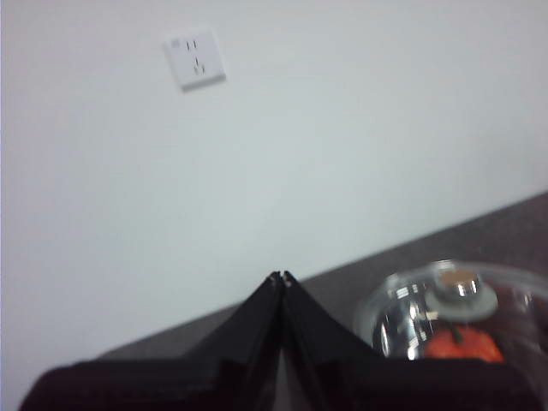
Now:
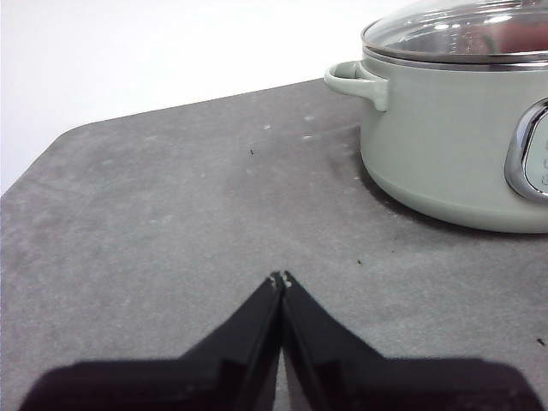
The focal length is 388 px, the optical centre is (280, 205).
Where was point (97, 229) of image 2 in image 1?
out of view
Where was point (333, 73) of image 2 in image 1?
hidden
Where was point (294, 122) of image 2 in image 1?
hidden
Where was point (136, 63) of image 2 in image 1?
[154, 297]
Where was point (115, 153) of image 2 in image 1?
hidden
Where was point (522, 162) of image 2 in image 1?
out of view
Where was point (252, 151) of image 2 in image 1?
hidden
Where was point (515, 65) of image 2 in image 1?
hidden
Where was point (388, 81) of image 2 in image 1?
hidden
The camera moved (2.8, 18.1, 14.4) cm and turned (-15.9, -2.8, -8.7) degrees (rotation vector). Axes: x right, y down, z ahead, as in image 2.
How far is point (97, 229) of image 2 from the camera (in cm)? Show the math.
In image 1: out of view, so can't triangulate
Estimated depth ≈ 42.5 cm
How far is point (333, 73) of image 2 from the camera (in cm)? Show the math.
In image 1: hidden, so can't triangulate
Estimated depth ≈ 34.4 cm
